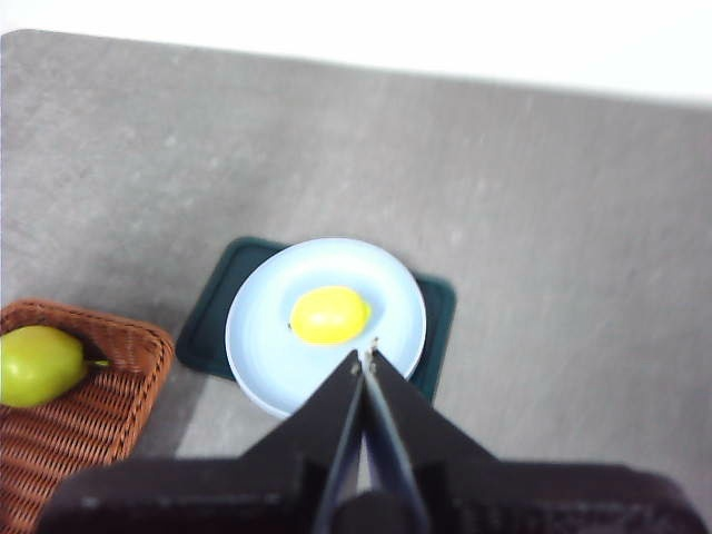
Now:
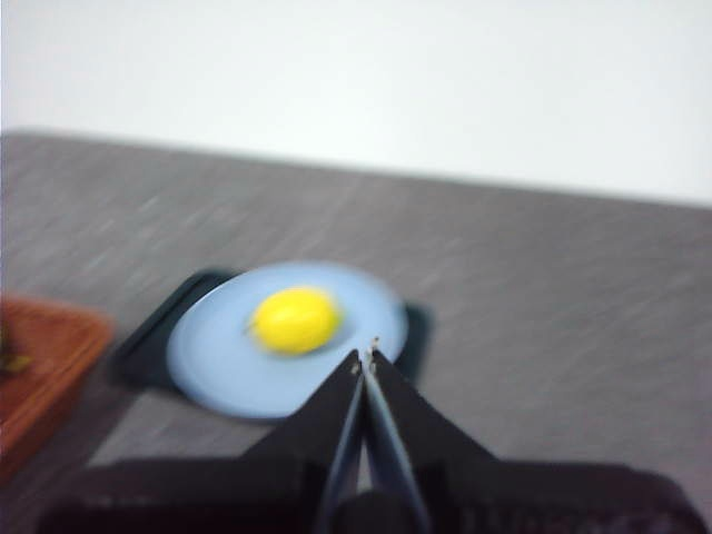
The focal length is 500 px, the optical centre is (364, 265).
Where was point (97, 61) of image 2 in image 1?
out of view
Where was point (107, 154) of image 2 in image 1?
[114, 63]
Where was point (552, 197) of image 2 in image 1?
[596, 106]
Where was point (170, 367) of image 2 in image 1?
[226, 355]
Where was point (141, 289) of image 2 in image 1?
[185, 261]
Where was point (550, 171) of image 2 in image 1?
[598, 72]
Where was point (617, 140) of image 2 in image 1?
[680, 41]
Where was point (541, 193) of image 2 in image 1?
[585, 99]
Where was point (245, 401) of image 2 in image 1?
[293, 394]
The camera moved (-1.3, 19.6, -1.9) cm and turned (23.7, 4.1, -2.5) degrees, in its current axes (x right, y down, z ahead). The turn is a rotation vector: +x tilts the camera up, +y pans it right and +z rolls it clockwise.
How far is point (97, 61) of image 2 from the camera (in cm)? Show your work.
In image 1: out of view, so can't triangulate
Depth by eye ≈ 85.4 cm
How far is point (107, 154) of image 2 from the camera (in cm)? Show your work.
In image 1: (114, 63)
Lens distortion: small
Corrected for the turn = (114, 63) rotated by (-23.7, -4.1, 2.5) degrees = (94, 266)
Disparity in y = 266 - 154 = 112 px
Pixels from centre = 266 - 265 = 1 px
Depth = (focal length * move down - pixels from centre * move ahead) / disparity = (500 * 19.6 - 1 * (-1.9)) / 112 = (9800 - (-1.9)) / 112 = 9801.9 / 112 = 87.5 cm
